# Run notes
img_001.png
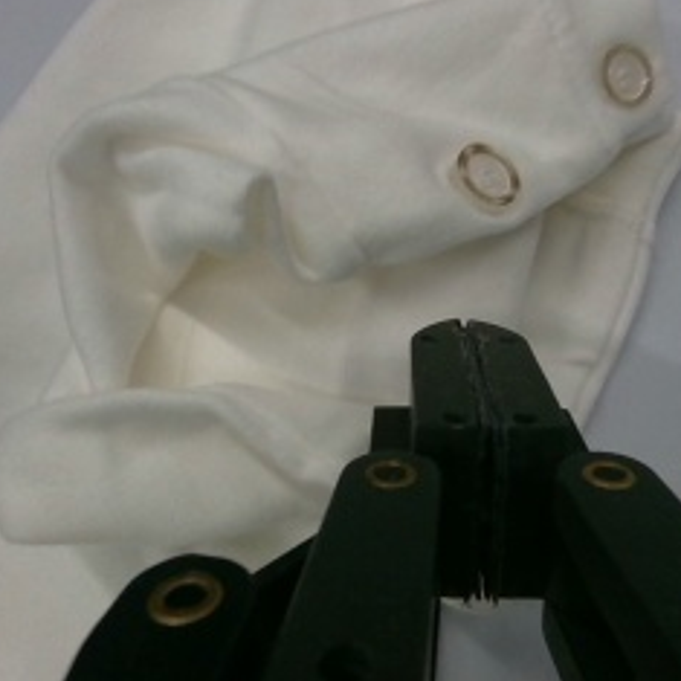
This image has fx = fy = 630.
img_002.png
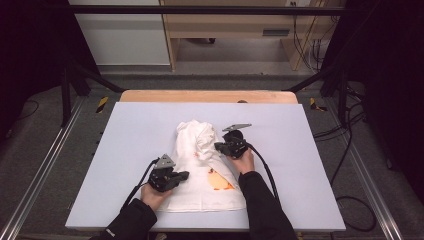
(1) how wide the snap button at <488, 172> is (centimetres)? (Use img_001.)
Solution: I'd say 1.3cm.
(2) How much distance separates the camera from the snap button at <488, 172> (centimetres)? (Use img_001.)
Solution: It's 11.6cm away.
